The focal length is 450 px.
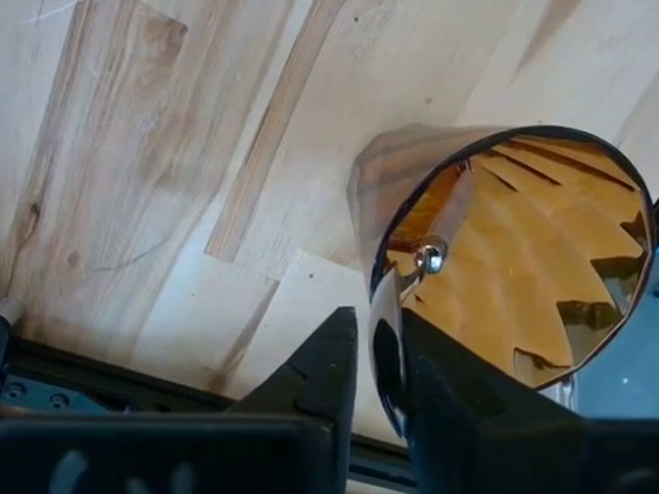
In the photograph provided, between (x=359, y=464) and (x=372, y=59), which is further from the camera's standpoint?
(x=359, y=464)

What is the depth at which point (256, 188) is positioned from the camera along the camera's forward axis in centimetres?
22.7

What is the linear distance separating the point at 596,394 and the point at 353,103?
161.9 centimetres

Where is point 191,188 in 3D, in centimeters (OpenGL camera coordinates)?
(-6.8, 2.9, -22.3)

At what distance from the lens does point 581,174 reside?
14.1 cm

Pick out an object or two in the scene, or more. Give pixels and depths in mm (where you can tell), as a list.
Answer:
- small metal spoon (379, 323)
- orange translucent cup (541, 261): 159 mm

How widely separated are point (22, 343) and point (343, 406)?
238mm

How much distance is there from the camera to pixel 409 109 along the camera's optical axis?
8.78 inches

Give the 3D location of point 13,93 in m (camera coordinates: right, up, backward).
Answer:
(-0.139, 0.067, -0.197)

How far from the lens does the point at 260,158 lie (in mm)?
222

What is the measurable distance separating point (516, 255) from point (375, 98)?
0.346ft

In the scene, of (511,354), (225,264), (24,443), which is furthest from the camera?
(225,264)

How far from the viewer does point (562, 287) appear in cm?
15.4

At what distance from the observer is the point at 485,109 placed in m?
0.228

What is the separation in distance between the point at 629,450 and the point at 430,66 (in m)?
0.211

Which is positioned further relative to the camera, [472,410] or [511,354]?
[511,354]

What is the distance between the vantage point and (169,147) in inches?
8.43

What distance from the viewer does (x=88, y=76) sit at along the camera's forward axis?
7.82 inches
